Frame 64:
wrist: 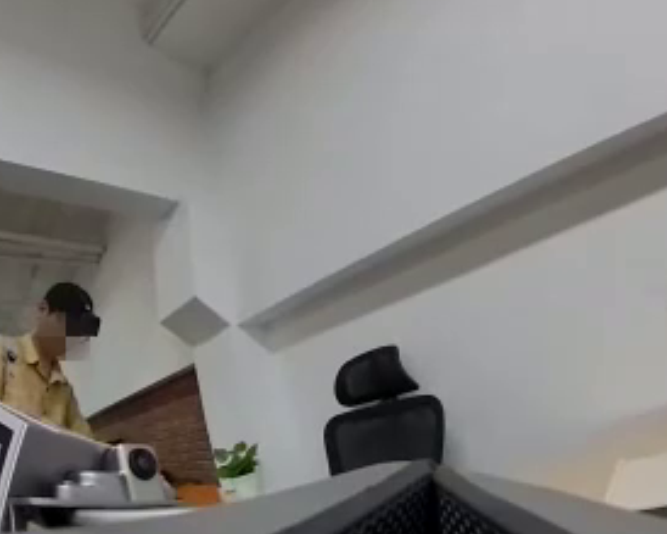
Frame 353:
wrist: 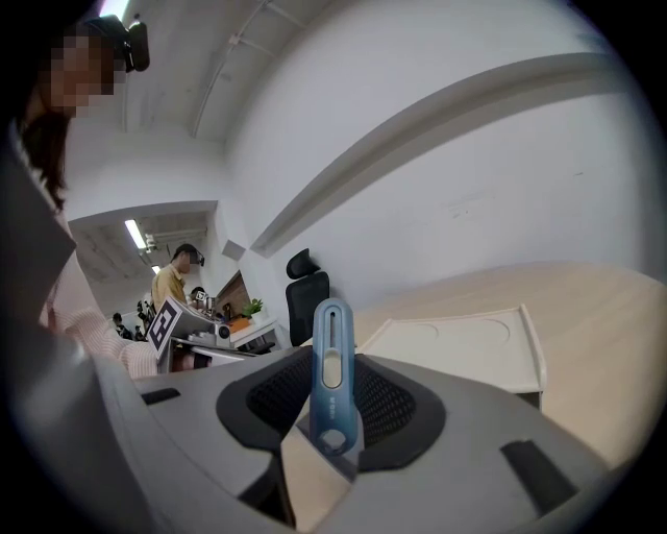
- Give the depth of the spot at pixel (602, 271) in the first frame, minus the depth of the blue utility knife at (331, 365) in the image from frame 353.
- 0.73m.
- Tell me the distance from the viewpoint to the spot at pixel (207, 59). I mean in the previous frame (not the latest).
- 2.08m.
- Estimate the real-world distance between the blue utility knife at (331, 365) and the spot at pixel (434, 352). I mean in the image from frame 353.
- 0.16m.
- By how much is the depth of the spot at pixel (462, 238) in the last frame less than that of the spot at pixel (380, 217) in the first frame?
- 0.63m.
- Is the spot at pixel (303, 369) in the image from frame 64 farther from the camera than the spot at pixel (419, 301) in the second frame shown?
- Yes.
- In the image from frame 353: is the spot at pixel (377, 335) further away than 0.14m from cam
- Yes.
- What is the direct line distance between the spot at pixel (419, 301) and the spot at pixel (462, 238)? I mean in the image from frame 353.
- 0.34m.
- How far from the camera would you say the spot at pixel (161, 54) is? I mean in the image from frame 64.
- 1.97m.
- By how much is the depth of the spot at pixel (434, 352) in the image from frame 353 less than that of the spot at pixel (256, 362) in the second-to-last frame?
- 1.50m.
